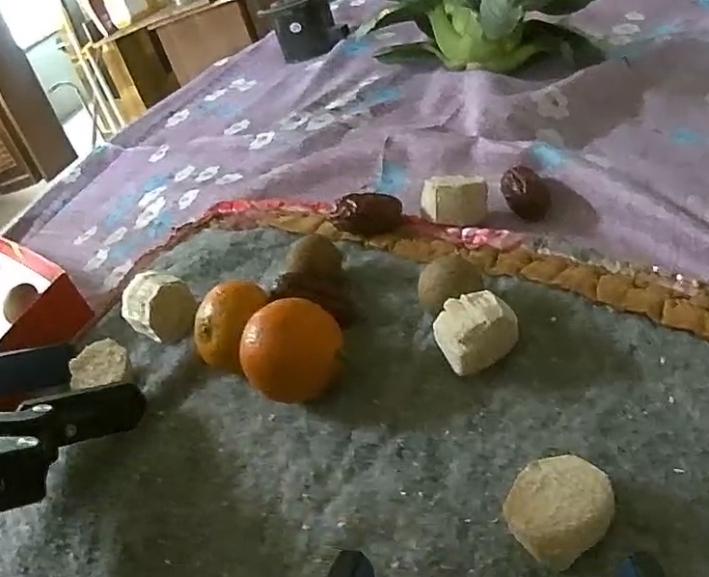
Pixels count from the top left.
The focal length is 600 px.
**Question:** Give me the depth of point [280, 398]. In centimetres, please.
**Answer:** around 18.7 centimeters

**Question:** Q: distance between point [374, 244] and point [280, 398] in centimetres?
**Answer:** around 8.4 centimeters

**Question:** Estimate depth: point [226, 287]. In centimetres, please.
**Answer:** around 21.7 centimeters

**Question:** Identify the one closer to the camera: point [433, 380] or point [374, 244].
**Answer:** point [433, 380]

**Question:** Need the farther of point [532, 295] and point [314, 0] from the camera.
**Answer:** point [314, 0]

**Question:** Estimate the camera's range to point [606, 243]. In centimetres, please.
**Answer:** around 21.1 centimeters

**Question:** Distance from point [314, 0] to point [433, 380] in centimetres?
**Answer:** around 45.3 centimeters

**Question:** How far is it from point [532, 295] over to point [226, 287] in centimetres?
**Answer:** around 10.9 centimeters

